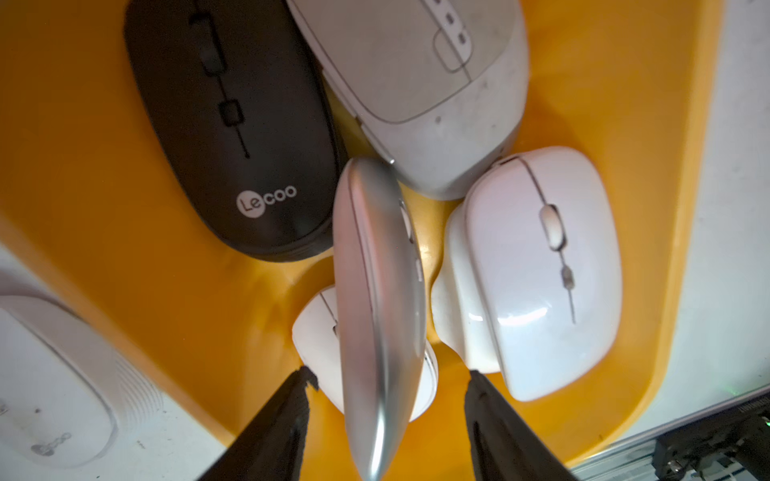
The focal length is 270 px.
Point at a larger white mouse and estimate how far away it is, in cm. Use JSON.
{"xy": [537, 271], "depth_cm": 9.9}
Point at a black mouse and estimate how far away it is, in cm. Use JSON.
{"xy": [233, 126], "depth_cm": 8.7}
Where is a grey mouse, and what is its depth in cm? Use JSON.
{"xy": [416, 63], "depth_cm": 7.9}
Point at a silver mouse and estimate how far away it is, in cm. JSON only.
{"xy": [374, 290], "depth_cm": 8.0}
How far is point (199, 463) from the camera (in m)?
0.190
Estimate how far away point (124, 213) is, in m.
0.080
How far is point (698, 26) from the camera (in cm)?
6.5
